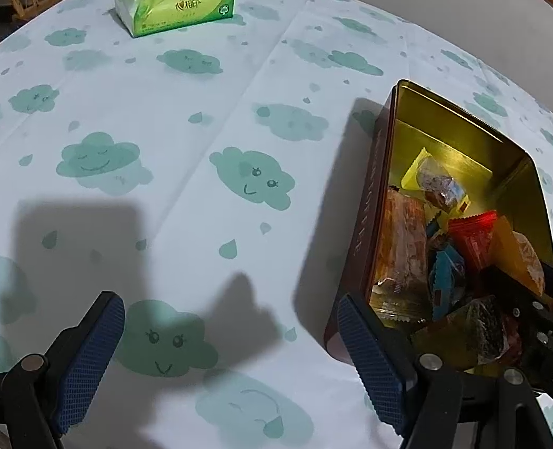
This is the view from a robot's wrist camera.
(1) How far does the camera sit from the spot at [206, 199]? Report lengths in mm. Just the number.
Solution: 216
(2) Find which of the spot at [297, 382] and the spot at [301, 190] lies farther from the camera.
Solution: spot at [301, 190]
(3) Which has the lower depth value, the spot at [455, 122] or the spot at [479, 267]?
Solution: spot at [479, 267]
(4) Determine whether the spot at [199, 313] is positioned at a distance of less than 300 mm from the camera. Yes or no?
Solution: yes
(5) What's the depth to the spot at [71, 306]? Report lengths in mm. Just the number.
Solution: 161
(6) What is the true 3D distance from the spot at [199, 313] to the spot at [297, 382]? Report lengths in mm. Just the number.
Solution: 69
